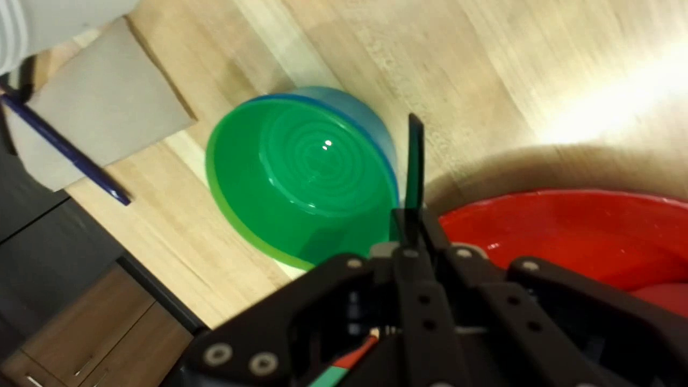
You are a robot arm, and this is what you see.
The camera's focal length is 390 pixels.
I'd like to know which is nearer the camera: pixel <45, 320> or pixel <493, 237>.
pixel <493, 237>
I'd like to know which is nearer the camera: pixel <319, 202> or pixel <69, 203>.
pixel <319, 202>
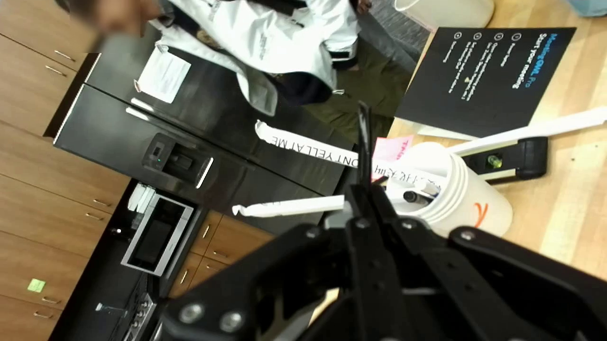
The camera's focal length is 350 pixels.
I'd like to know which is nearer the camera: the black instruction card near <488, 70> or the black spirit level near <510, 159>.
the black spirit level
